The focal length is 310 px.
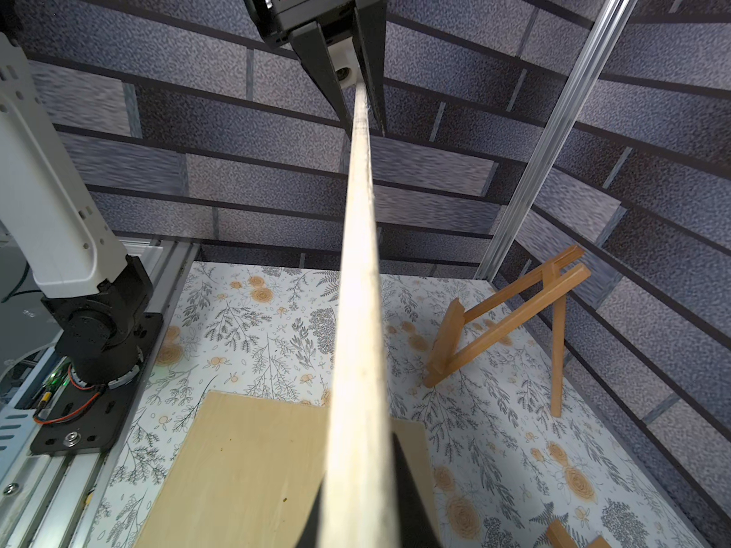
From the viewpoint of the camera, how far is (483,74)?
58.6 centimetres

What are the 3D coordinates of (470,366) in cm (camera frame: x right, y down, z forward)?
(19.3, 16.0, 56.3)

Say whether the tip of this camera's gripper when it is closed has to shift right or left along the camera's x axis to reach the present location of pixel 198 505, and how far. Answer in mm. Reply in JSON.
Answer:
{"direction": "left", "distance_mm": 169}

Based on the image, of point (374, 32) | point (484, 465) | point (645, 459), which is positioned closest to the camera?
point (374, 32)

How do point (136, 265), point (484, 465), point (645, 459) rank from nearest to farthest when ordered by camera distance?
point (136, 265) → point (484, 465) → point (645, 459)

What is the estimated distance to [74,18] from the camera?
438 mm

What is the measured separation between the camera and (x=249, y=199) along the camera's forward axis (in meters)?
0.627

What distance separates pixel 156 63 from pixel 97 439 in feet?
1.640

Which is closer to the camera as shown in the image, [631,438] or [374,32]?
[374,32]

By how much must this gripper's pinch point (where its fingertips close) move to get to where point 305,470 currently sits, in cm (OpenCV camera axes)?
(-7.0, 16.2, 26.0)

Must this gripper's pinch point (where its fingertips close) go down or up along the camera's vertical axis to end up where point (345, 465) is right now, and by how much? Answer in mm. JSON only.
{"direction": "up", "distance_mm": 19}

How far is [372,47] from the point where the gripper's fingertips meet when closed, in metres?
0.220

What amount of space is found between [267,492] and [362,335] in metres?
0.345

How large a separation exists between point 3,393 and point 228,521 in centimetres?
29.6

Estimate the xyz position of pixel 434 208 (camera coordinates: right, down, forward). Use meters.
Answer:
(0.164, -0.144, 0.726)

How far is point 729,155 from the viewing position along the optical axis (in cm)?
44.2

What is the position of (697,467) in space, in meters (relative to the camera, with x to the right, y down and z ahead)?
(0.486, 0.264, 0.445)

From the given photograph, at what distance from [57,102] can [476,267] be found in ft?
2.990

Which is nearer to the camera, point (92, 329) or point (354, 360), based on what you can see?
point (354, 360)

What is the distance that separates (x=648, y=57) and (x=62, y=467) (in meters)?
1.003

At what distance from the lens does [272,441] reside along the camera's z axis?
1.217 ft

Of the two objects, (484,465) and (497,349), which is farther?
(497,349)

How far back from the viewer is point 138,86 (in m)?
0.493

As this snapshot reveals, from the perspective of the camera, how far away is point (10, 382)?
35.7 centimetres

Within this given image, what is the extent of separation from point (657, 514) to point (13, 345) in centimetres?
88.1

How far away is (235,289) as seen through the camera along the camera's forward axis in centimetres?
57.1

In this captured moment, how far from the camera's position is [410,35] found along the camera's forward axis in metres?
0.529
